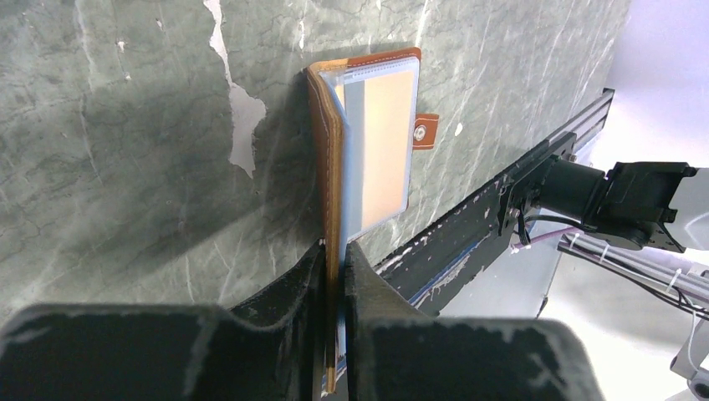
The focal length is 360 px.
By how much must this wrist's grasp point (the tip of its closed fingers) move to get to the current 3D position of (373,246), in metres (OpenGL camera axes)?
(0.020, -0.013, -0.098)

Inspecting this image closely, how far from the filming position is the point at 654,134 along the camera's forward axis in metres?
0.587

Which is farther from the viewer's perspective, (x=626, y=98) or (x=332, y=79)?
(x=626, y=98)

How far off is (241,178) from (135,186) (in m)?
0.041

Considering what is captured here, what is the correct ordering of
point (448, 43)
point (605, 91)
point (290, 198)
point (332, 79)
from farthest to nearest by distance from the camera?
point (605, 91) → point (448, 43) → point (290, 198) → point (332, 79)

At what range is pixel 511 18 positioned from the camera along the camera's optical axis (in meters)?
0.270

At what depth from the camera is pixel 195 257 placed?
15.3cm

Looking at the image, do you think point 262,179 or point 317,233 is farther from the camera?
point 317,233

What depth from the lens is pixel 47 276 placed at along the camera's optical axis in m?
0.116

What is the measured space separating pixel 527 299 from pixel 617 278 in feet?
0.960

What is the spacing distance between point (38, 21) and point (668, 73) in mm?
733

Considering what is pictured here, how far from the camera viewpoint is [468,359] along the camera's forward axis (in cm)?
3.2

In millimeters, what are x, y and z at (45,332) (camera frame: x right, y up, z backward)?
(-29, -12, -33)

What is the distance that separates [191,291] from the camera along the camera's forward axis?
0.157 meters

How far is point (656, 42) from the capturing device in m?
0.535

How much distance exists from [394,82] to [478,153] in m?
0.157

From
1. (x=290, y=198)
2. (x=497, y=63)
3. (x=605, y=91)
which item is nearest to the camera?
(x=290, y=198)

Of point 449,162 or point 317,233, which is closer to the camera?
point 317,233

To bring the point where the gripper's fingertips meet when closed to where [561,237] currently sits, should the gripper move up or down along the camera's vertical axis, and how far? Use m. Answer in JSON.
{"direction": "down", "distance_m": 0.054}

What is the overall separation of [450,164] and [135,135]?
0.724ft

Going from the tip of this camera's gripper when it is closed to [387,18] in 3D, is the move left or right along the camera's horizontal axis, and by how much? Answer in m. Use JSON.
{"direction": "right", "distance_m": 0.023}

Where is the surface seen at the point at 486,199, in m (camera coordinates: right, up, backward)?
(0.133, 0.004, -0.360)

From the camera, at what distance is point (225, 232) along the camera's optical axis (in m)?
0.158

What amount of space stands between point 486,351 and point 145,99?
126mm

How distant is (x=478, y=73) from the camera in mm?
263

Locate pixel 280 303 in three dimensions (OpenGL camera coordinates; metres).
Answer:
(-0.017, -0.023, -0.082)

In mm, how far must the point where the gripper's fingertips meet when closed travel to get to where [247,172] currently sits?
50
